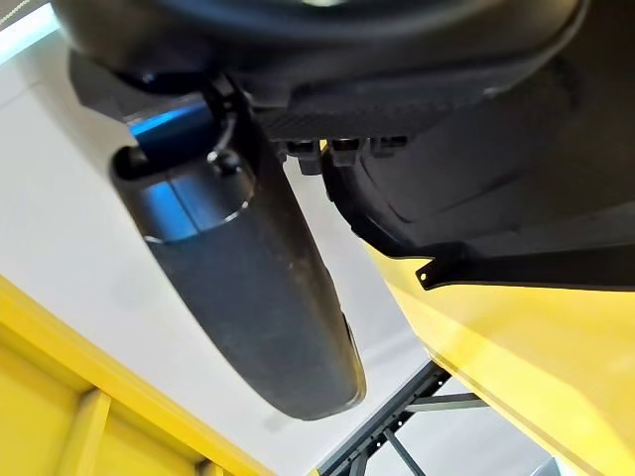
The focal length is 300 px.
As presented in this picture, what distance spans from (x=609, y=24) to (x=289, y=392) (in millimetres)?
146

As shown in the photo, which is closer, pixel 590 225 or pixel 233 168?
pixel 233 168

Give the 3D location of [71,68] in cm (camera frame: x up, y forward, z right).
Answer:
(2.6, 4.4, -3.6)

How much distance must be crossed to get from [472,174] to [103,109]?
15.2 centimetres

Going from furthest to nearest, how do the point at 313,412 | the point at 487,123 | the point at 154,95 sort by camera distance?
the point at 487,123 > the point at 313,412 > the point at 154,95

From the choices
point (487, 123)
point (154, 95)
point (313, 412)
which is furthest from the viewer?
point (487, 123)

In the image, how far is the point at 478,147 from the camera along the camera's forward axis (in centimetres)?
13.8

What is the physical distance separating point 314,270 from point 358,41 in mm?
39

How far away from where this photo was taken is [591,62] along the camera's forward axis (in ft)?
0.321

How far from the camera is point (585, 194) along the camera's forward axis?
0.388ft

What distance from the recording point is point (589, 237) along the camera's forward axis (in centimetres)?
13.8

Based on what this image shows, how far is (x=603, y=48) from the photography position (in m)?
0.094

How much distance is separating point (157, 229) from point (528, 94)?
0.133 m

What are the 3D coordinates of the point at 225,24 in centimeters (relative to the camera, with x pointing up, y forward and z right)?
(2.9, 3.9, -1.2)

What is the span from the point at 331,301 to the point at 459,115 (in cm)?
11.7

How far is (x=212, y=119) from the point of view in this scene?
0.045 m

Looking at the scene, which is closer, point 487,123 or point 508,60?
point 508,60

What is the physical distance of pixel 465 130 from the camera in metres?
0.139

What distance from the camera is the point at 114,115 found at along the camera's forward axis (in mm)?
46

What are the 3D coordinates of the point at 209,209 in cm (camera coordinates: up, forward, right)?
(0.6, 4.5, -1.6)

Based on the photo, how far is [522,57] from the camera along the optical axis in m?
0.047

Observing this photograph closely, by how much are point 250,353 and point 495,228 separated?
14.8 cm

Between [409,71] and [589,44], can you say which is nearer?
[409,71]
